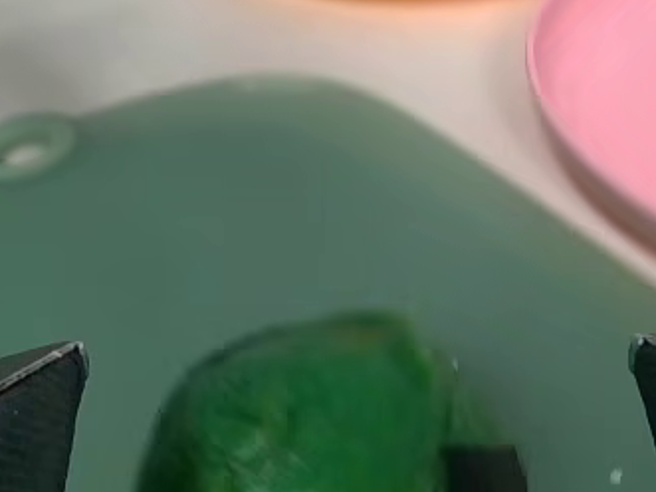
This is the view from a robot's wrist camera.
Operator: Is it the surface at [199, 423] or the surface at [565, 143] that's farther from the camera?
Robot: The surface at [565, 143].
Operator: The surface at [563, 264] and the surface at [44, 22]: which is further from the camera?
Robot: The surface at [44, 22].
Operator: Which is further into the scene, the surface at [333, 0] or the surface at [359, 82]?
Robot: The surface at [333, 0].
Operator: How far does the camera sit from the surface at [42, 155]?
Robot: About 23.9 cm.
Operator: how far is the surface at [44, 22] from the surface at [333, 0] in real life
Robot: About 11.4 cm.
